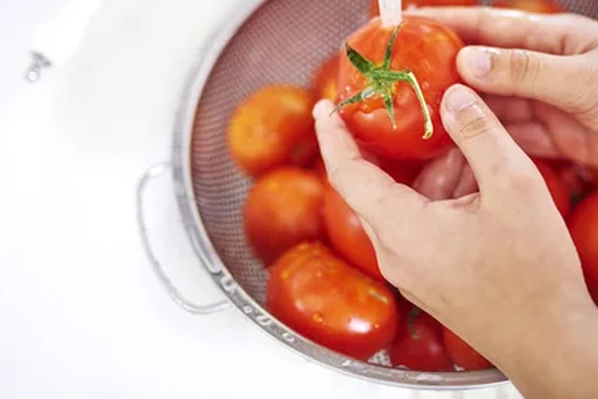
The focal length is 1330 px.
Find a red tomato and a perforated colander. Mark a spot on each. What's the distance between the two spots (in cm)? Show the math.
Red tomato: at (408, 111), depth ≈ 59.0 cm
Perforated colander: at (319, 33), depth ≈ 74.1 cm
Gap in the image plane ≈ 6.0 cm
Depth gap = 74.1 − 59.0 = 15.1 cm
Distance = √(gap in the image plane² + depth gap²) = √(6.0² + 15.1²) = 16.2 cm
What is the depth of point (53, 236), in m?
0.685
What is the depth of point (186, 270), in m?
0.694
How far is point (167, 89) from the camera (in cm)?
75.0
